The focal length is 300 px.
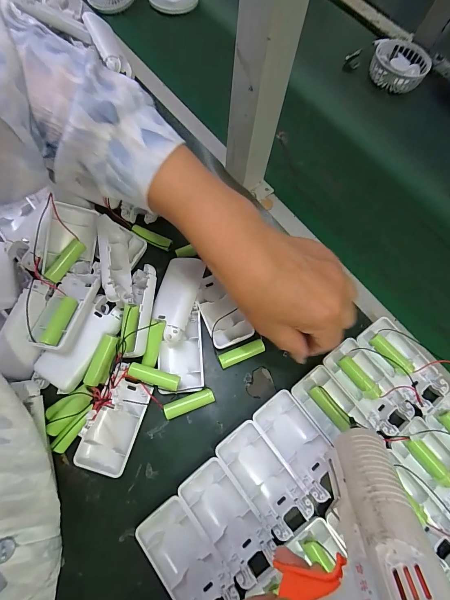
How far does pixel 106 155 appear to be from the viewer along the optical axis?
202 millimetres

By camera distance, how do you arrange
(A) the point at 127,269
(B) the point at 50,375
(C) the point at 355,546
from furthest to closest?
(A) the point at 127,269
(B) the point at 50,375
(C) the point at 355,546

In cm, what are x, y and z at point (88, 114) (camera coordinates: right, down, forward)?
(-8.4, -11.5, 18.4)

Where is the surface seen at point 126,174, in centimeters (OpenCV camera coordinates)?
(-6.9, -8.7, 20.6)

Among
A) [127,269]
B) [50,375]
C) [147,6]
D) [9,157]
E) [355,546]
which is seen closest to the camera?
[355,546]

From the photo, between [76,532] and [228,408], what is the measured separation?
0.169m

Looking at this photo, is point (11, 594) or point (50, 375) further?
point (50, 375)

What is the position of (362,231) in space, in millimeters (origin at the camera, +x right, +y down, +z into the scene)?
(176, -88, 378)

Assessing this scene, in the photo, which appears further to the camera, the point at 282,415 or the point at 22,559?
the point at 282,415

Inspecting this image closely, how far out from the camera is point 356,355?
1.028ft

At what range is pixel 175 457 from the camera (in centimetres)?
28.4

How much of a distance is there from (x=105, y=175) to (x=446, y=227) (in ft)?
1.443

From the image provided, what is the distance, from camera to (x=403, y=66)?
500 millimetres

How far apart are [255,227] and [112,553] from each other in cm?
29.9

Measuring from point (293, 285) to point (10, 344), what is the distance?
10.19 inches

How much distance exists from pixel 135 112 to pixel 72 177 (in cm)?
7.4

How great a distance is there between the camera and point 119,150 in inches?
7.87

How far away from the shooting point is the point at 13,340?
10.75 inches

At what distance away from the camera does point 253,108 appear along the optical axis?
0.304 metres

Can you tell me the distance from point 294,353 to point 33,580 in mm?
249

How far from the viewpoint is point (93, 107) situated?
18.5cm

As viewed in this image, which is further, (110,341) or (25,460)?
(110,341)

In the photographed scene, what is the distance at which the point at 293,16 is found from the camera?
0.746 feet
